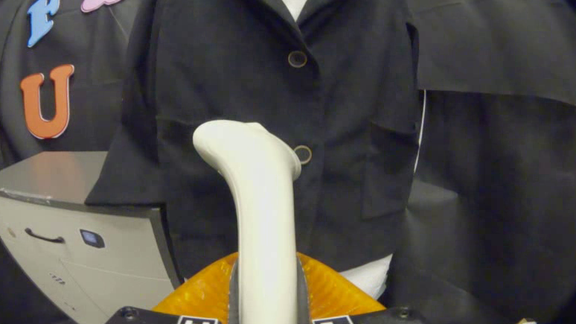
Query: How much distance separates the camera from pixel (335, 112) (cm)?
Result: 28.1 centimeters.
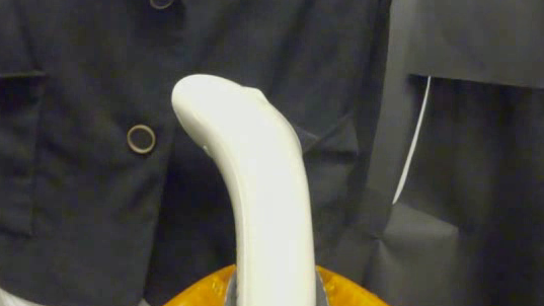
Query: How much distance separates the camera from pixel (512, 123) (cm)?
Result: 54.0 centimeters.
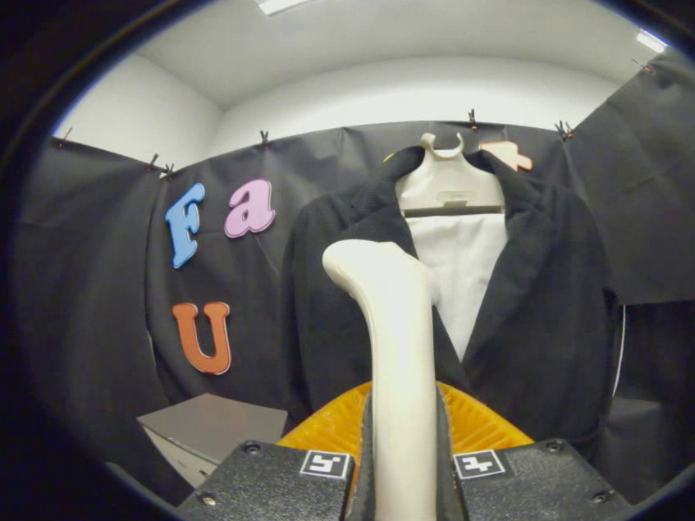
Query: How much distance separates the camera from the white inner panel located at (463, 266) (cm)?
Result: 24.9 centimeters.
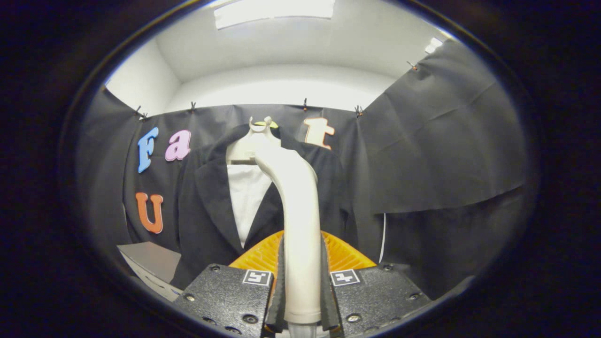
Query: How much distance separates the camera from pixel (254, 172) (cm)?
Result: 28.4 centimeters.
